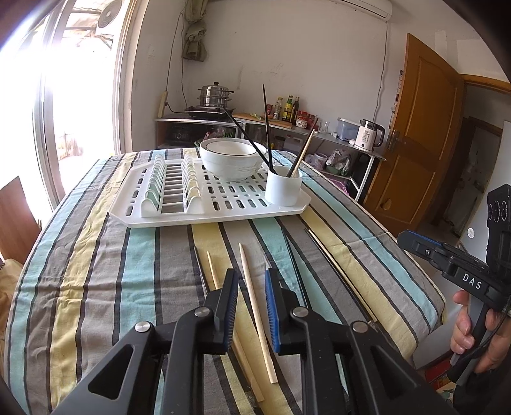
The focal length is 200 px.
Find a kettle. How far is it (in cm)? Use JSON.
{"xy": [368, 130], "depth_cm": 112.9}
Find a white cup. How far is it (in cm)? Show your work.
Pixel: (283, 191)
Endpoints: (266, 183), (300, 188)
Size in pixels = √((300 − 266)² + (188 − 183)²) = 34 px
Real size ≈ 6.5 cm
Depth = focal length × real size / size in pixels = 200 × 6.5 / 34 = 38.2 cm
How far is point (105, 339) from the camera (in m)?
0.133
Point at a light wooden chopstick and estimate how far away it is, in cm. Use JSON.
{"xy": [270, 369], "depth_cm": 14.9}
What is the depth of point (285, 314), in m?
0.077
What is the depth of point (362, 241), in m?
0.347
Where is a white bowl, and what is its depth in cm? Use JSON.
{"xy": [224, 157], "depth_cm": 37.4}
